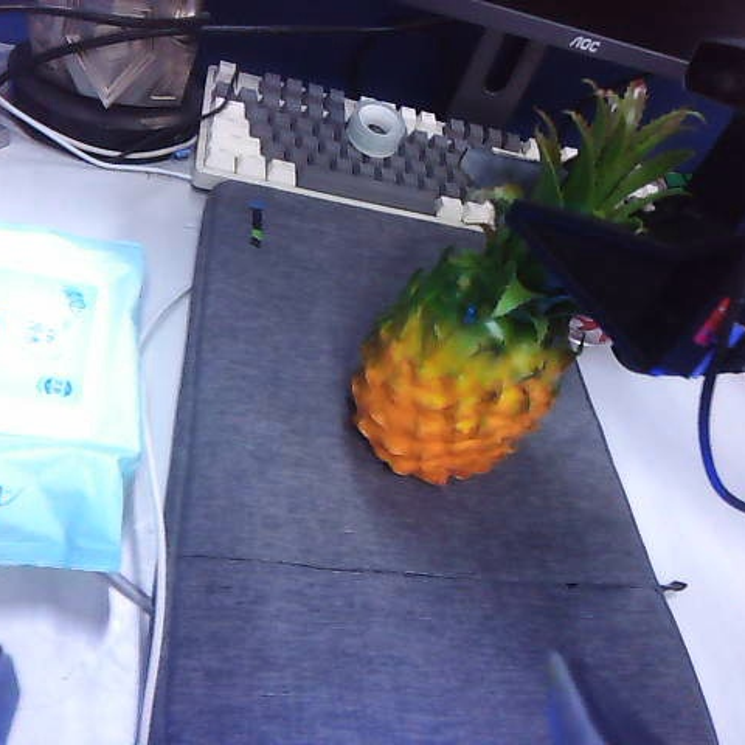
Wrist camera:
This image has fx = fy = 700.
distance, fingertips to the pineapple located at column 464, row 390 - 10 inches
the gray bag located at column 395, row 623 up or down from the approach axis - Down
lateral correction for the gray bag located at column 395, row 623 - Right
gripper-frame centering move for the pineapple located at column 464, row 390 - 3 inches right; 4 inches down
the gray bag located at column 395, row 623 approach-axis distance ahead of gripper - 7 inches
